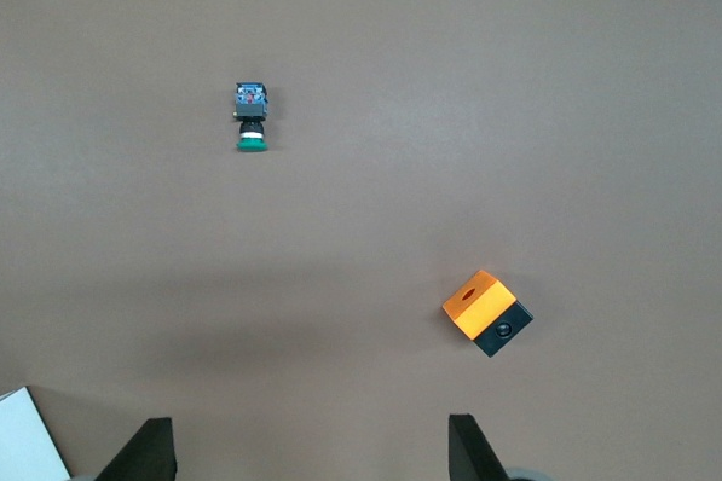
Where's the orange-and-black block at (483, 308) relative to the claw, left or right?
right
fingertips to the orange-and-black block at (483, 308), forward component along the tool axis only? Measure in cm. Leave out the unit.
38.1
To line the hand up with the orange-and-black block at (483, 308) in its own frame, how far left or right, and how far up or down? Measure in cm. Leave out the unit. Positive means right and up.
[17.9, -5.0]
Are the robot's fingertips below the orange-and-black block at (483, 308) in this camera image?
yes
